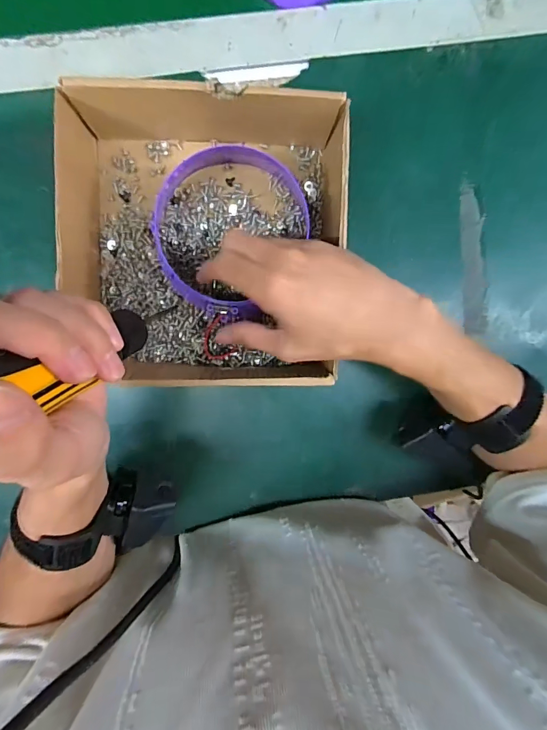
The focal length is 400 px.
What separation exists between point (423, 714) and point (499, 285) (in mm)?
331

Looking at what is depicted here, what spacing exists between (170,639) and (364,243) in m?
0.33

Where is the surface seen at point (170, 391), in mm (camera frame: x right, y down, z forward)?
(-99, 25, 383)

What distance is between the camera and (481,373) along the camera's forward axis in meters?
0.28

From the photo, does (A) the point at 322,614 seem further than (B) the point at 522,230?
No

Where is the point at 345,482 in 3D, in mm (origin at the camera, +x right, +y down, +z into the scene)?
(68, 112, 381)

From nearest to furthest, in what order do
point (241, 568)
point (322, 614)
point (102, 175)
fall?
point (322, 614), point (241, 568), point (102, 175)

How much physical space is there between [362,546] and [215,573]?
0.11 m

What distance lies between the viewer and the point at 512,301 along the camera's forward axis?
37.3 cm

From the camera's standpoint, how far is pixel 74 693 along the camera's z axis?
0.24 metres

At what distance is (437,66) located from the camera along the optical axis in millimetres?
345

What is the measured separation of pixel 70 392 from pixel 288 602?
0.19 meters

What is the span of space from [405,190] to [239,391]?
238 mm

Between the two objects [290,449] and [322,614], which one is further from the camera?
[290,449]

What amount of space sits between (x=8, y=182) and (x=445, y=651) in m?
0.46

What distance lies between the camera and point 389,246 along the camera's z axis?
358 mm

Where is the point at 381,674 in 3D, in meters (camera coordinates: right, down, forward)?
(0.055, 0.157, 0.203)

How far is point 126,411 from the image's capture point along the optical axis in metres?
0.37

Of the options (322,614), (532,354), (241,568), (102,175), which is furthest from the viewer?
(532,354)

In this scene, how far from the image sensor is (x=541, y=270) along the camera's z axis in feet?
1.22

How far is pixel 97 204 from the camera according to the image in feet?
1.08

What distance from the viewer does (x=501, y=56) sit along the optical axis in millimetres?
348

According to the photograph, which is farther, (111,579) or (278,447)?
(278,447)
